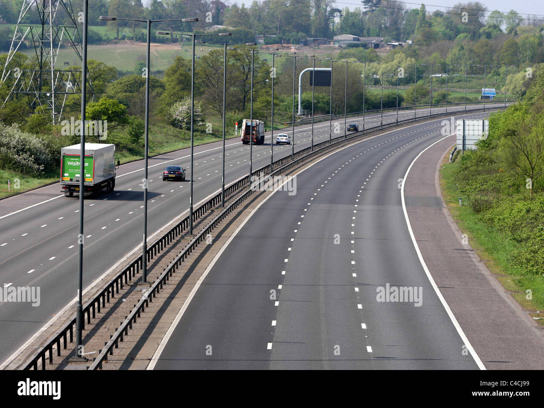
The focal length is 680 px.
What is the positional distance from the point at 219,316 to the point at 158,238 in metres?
14.3

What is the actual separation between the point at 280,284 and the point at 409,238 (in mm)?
14353

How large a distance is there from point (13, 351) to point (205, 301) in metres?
8.43

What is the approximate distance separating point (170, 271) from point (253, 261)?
5205mm

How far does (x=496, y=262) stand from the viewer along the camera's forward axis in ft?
121

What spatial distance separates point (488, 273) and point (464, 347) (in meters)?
12.7

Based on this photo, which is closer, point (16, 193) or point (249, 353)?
point (249, 353)

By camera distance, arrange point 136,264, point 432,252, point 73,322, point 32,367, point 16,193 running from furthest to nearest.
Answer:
1. point 16,193
2. point 432,252
3. point 136,264
4. point 73,322
5. point 32,367

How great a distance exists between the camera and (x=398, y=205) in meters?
54.9

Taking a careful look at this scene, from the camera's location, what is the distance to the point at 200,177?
2626 inches

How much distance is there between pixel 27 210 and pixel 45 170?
1814 centimetres

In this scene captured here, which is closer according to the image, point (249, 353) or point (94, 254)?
point (249, 353)

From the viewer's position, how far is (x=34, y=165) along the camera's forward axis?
63423 millimetres

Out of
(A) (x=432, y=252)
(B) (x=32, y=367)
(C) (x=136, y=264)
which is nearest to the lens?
(B) (x=32, y=367)

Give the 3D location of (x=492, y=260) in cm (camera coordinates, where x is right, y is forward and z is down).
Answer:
(1211, 3750, 311)

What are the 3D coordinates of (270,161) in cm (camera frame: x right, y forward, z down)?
(-14, 7588, -472)

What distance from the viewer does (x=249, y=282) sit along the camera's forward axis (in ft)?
101

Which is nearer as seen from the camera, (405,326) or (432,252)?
(405,326)

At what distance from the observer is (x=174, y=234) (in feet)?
131

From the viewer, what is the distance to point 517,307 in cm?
2879

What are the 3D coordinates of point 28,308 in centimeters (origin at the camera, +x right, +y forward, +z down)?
(-929, 2604, 398)

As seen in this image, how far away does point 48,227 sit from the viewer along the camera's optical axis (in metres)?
41.8

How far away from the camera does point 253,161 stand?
78.4 meters
